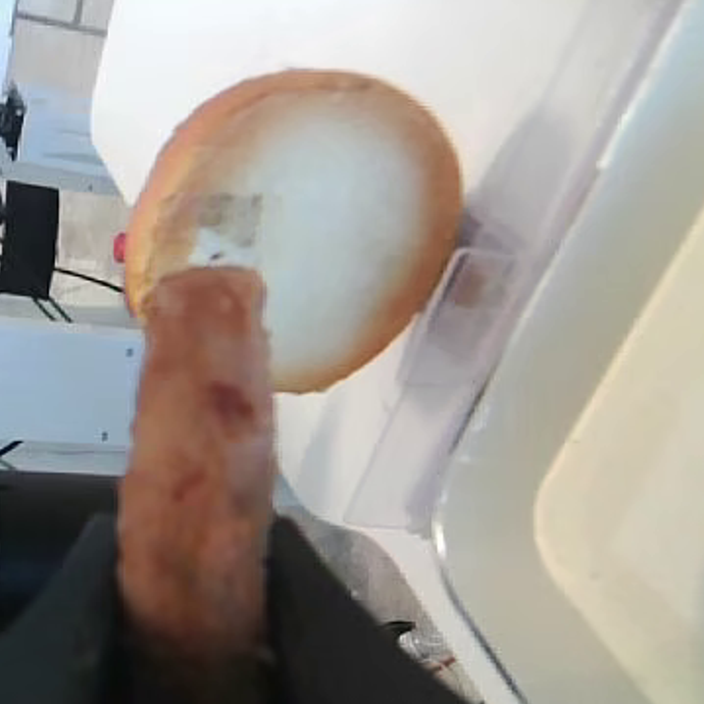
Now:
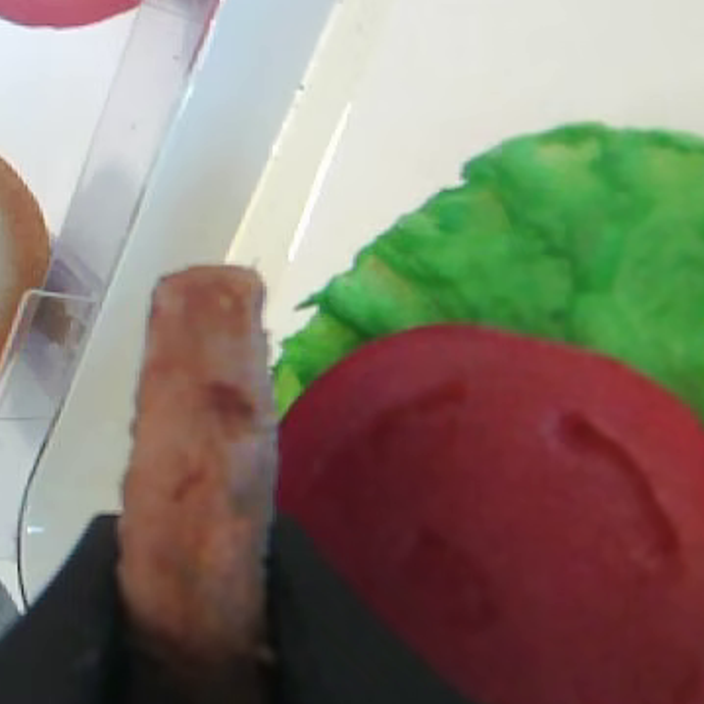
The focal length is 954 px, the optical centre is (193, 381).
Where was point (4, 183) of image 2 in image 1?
[427, 138]
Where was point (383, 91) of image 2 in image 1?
out of view
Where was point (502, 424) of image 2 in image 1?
out of view
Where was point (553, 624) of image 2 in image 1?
out of view
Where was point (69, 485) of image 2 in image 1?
[495, 455]
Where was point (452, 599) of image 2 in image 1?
out of view
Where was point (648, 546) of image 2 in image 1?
out of view
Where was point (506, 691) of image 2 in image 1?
out of view
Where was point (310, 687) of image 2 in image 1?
on the gripper
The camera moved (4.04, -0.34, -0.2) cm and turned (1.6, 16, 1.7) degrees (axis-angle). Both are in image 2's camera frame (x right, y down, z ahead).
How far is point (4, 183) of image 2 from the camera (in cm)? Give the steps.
In image 1: (427, 138)
Lens distortion: small
With the camera's turn undone = (427, 138) rotated by (-1.6, -16, -1.7) degrees = (149, 170)
Shift in x = 149 − 4 = 145 px
Pixels from centre = 149 − 193 = -44 px
Depth = (focal length × move right − pixels from centre × move ahead) / shift = (954 × 4.04 − (-44) × (-0.2)) / 145 = (3854.16 − 8.8) / 145 = 3845.36 / 145 = 26.5 cm
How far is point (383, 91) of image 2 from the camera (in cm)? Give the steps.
In image 1: out of view, so can't triangulate
Depth ≈ 20.4 cm
